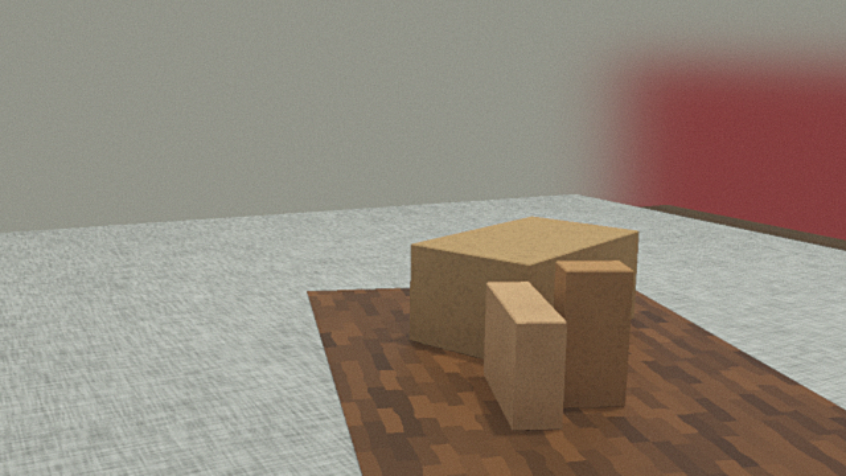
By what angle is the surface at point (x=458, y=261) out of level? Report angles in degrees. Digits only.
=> 90
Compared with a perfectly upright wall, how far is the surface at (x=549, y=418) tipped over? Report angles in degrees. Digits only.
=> 0
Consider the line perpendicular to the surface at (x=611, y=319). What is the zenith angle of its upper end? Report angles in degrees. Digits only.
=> 90
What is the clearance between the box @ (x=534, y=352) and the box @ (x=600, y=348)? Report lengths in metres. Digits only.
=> 0.006
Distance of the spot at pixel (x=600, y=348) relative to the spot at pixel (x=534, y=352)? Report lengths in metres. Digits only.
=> 0.053
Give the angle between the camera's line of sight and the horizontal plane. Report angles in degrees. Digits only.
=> 11
